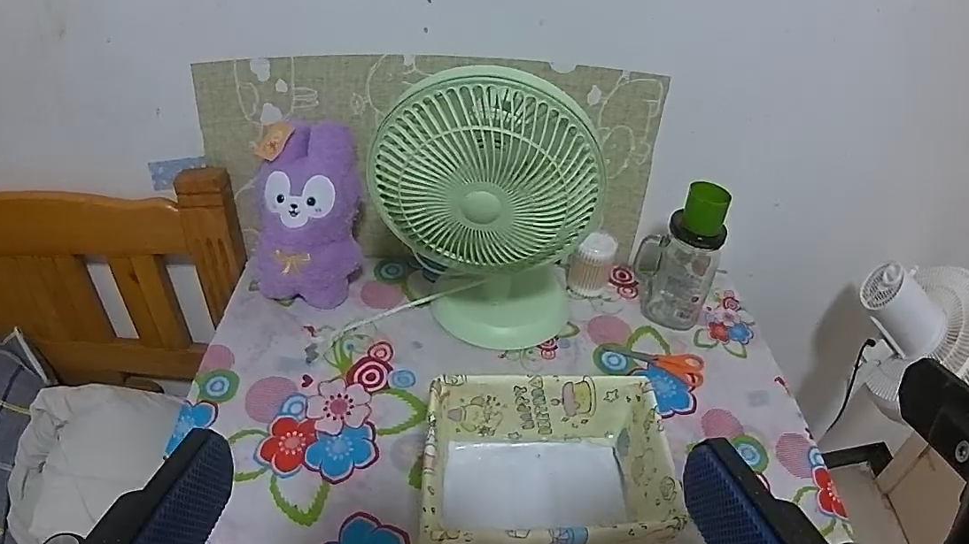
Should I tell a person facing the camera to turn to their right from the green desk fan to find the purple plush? yes
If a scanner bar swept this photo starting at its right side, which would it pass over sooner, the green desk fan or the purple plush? the green desk fan
